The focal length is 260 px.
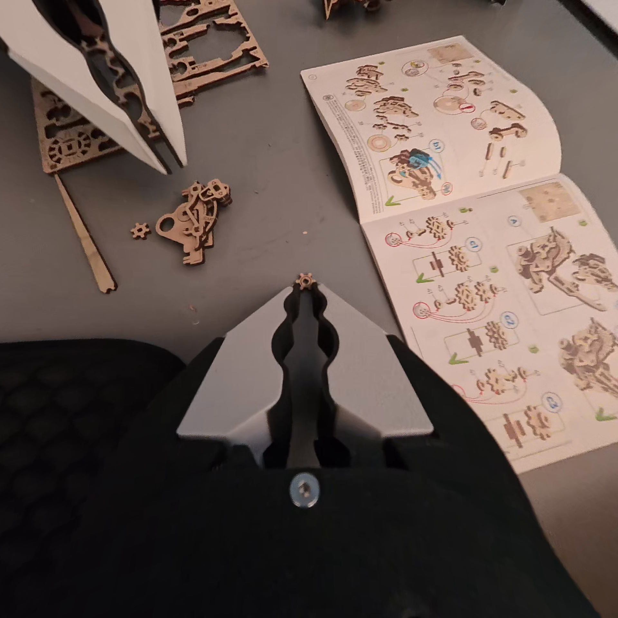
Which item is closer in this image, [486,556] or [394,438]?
[486,556]

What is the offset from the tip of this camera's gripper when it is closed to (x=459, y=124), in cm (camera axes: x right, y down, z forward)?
(10.1, -10.9, 1.8)

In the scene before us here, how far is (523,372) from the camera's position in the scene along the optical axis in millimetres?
139

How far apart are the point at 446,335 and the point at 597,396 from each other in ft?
0.260

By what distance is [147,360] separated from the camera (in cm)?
13.3

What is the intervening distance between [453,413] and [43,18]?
0.683 feet

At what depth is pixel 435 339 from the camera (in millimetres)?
145

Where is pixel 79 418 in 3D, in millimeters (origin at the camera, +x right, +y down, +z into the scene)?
(-107, 51, 120)

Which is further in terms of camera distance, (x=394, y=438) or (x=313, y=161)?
(x=313, y=161)

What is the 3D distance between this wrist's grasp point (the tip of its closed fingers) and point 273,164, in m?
0.098

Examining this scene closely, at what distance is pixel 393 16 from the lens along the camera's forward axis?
0.228 metres

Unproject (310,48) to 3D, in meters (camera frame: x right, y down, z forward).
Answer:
(0.001, -0.220, 0.219)

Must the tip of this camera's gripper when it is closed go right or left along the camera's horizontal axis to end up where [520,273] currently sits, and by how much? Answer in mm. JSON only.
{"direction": "right", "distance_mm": 128}

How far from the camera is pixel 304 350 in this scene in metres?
0.146

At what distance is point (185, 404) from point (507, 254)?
18.7 centimetres

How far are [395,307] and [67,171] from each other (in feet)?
0.812

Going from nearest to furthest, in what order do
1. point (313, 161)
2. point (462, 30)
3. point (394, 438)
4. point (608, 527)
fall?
point (394, 438), point (608, 527), point (313, 161), point (462, 30)

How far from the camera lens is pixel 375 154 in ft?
0.543

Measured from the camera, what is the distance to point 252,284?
0.521ft

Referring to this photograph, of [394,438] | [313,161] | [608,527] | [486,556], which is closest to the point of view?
[486,556]

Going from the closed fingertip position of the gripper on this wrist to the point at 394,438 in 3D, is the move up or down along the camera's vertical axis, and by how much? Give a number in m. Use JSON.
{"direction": "down", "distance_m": 0.045}

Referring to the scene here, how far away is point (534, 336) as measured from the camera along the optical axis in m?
0.144

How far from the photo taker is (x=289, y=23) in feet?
0.750

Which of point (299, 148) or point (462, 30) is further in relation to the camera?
point (462, 30)

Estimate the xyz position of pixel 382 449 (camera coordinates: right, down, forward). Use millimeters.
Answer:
(18, 34, 62)

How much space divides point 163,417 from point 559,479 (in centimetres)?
17.6

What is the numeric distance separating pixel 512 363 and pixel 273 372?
135 mm
